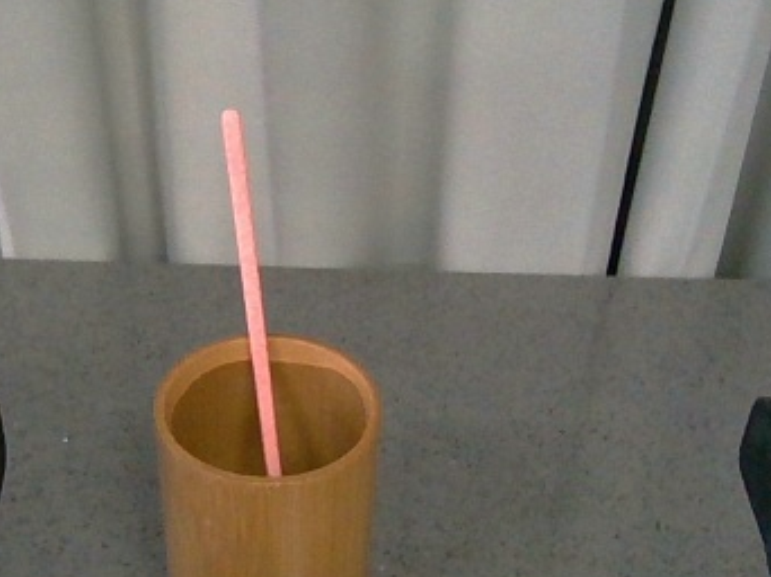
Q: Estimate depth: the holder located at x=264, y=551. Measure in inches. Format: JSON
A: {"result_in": 12.0}
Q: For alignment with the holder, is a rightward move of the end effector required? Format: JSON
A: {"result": false}
